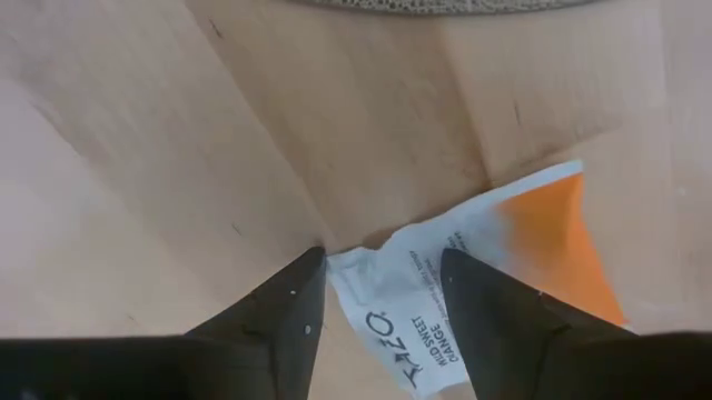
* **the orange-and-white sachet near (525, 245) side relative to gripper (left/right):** Right.
